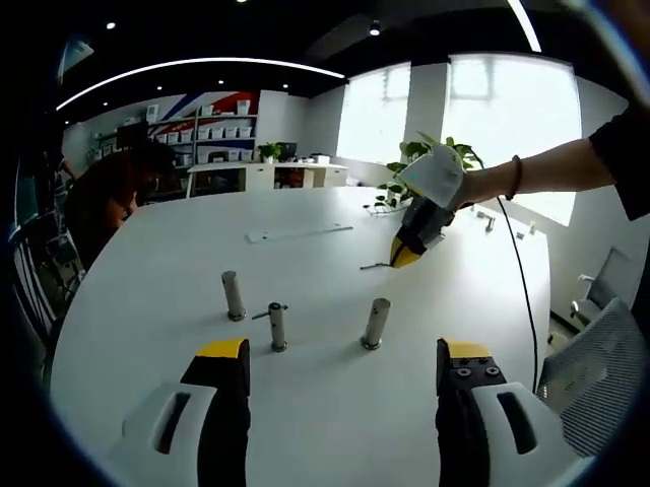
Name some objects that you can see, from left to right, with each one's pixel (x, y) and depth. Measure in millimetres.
1. white storage bin: [186, 135]; 3645 mm
2. metal cylinder: [237, 311]; 242 mm
3. white storage bin: [243, 107]; 4017 mm
4. white storage bin: [244, 132]; 4351 mm
5. white storage bin: [246, 155]; 4584 mm
6. white cabinet: [258, 177]; 2696 mm
7. green potted plant: [269, 151]; 3043 mm
8. metal cylinder: [275, 310]; 191 mm
9. white cabinet: [333, 177]; 3310 mm
10. metal cylinder: [371, 339]; 229 mm
11. green potted plant: [397, 195]; 782 mm

